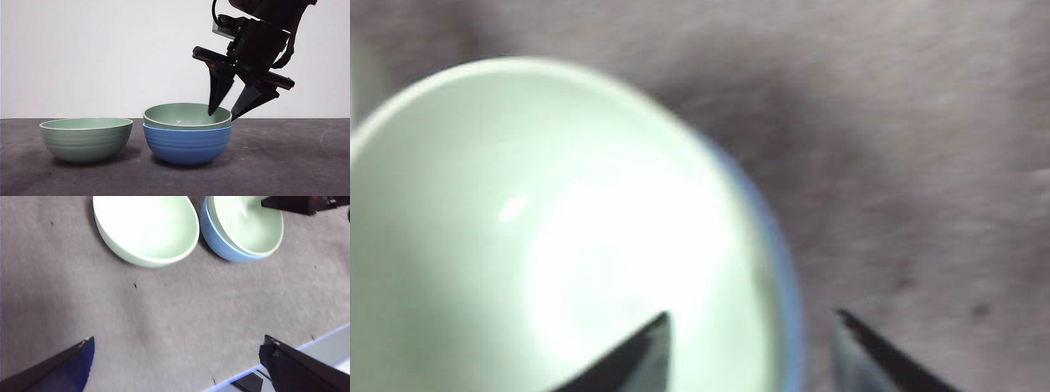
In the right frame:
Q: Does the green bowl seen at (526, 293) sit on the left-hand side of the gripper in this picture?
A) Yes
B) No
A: A
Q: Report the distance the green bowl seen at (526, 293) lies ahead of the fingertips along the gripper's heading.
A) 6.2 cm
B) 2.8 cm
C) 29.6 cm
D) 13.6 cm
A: A
